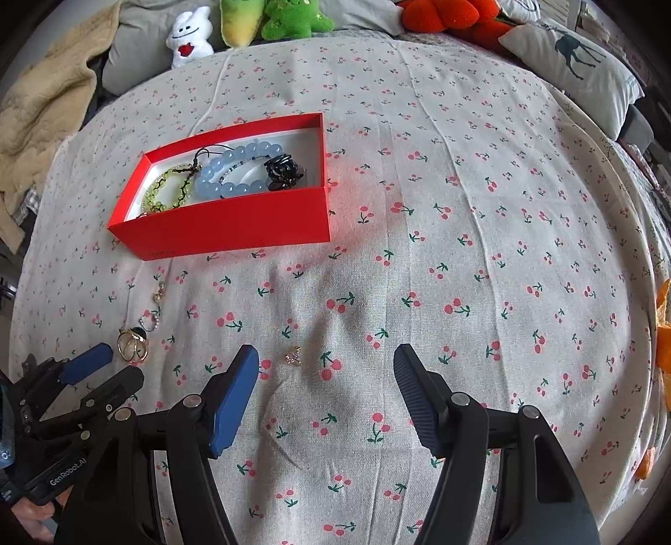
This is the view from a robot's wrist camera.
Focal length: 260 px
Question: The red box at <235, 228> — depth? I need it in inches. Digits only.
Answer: 6.7

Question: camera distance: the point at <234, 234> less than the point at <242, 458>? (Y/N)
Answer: N.

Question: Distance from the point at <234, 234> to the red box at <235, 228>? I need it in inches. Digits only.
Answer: 0.3

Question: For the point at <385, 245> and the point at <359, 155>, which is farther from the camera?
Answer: point at <359, 155>

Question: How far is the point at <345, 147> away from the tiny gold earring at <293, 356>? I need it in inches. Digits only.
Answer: 7.7

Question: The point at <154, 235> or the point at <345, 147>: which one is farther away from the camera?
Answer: point at <345, 147>

